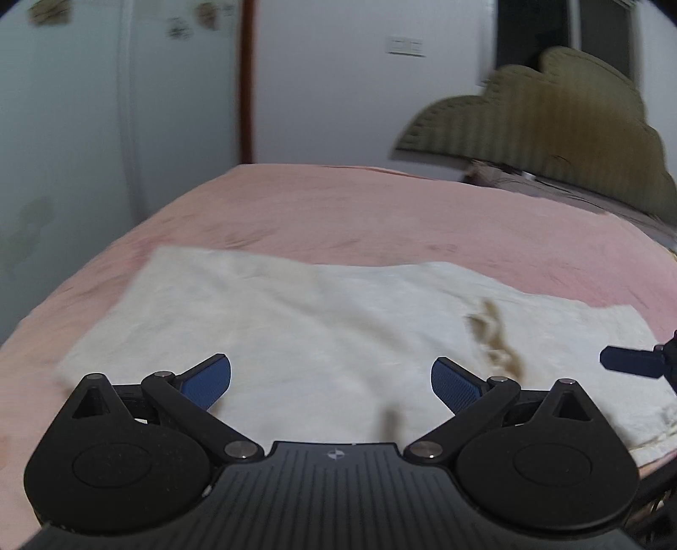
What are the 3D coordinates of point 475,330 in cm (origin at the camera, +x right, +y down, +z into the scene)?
(12.5, 4.2, 25.6)

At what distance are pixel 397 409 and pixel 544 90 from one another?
1601 millimetres

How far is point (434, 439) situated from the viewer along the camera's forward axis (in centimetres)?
6.3

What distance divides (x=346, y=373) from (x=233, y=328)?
100mm

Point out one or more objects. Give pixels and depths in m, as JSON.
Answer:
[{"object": "olive padded headboard", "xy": [562, 126], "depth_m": 1.081}, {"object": "cream-white pants", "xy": [321, 322], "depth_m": 0.262}, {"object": "pink bedspread", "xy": [381, 219], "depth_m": 0.470}]

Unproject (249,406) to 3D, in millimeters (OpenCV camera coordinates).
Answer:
(-55, 80, 187)

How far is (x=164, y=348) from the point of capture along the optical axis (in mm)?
215

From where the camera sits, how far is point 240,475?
49 millimetres

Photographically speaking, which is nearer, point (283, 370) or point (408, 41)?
point (283, 370)

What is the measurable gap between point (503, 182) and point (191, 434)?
1.245 metres

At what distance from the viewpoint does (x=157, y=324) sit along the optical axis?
0.778 ft

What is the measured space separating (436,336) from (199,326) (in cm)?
19.9

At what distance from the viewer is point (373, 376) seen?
0.217 metres

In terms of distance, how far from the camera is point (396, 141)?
4.407 ft

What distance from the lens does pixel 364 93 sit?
1255 mm

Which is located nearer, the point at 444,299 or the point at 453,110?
the point at 444,299

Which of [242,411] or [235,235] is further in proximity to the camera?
[235,235]

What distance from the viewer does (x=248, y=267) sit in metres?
0.308
